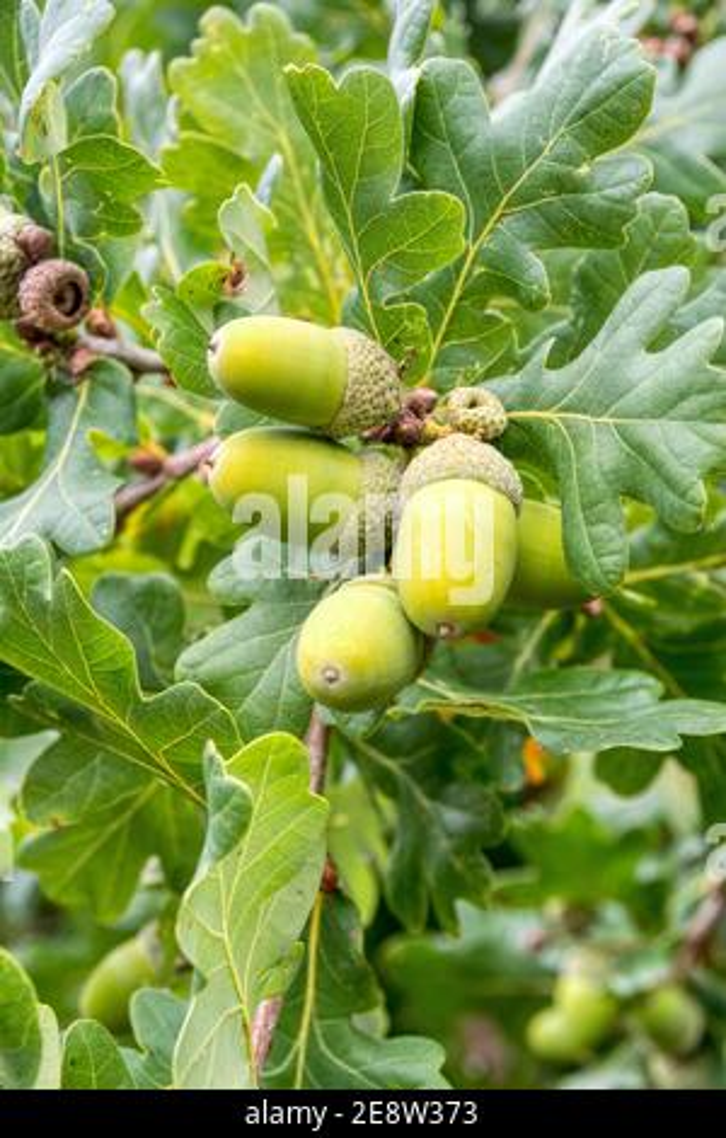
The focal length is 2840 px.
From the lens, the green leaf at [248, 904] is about 40.5 centimeters away.
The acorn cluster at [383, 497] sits 42.6 centimeters from the camera.
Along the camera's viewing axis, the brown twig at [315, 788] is 45.4 centimeters out.
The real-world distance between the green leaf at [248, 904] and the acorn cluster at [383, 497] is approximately 6.5 centimeters.
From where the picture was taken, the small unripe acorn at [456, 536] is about 40.1 centimeters away.
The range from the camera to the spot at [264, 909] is 41.0 centimeters.
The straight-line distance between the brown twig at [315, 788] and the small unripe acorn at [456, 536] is 6.9 centimeters.
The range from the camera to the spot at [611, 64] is 43.5 centimeters.
